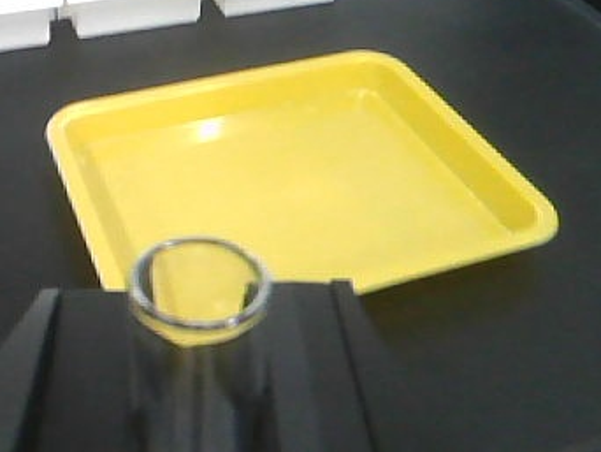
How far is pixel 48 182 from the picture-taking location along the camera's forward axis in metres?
0.670

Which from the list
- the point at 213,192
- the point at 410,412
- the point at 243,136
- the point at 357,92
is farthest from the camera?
the point at 357,92

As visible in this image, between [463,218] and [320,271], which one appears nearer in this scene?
[320,271]

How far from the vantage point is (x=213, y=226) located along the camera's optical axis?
65.3 cm

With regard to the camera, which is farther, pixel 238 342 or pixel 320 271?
pixel 320 271

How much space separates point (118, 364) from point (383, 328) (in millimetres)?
503

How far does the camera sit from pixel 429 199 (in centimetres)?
70.2

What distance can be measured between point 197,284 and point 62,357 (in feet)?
0.064

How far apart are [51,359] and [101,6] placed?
76.5 centimetres

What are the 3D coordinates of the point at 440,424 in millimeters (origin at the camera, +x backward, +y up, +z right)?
(-550, -117, 81)

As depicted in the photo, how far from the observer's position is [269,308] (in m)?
0.112

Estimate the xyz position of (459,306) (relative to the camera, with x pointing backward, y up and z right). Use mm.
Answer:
(-620, -54, 106)

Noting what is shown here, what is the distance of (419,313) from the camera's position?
2.007ft

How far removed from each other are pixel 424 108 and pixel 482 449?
0.319 meters

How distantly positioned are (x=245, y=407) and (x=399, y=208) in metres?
0.594

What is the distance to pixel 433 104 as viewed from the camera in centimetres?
75.4

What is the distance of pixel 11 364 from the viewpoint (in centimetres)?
9.4

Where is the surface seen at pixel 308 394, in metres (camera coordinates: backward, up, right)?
(-0.097, -0.018, 0.001)

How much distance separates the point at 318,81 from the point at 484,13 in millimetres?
263

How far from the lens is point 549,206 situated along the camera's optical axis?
26.23 inches

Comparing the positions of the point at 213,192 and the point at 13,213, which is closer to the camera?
the point at 13,213

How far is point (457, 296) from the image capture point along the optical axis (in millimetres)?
627

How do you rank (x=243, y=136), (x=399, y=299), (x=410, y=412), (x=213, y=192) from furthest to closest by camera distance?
(x=243, y=136)
(x=213, y=192)
(x=399, y=299)
(x=410, y=412)
